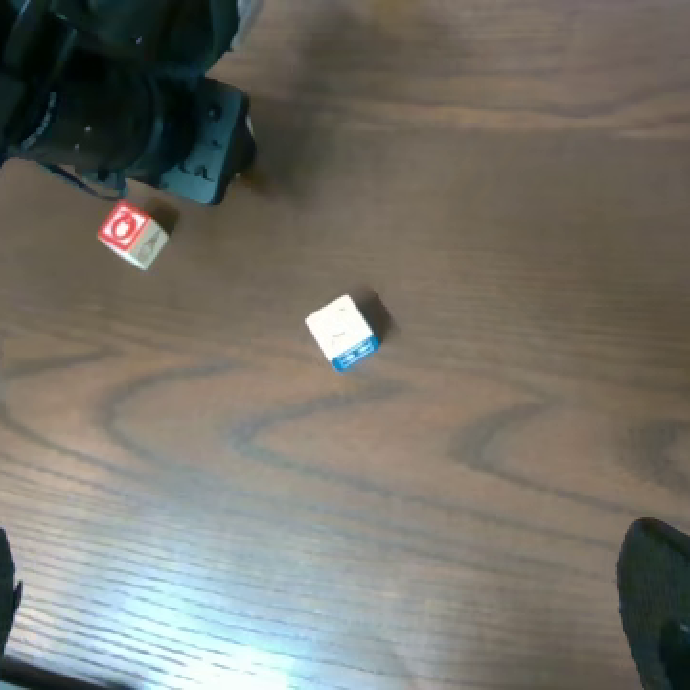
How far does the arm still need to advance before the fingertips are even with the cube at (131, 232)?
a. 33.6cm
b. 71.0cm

a

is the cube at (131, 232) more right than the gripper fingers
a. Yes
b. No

b

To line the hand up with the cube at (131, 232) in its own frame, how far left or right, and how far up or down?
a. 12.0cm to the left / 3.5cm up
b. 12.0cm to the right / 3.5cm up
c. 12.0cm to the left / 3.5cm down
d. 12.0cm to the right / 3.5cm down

c

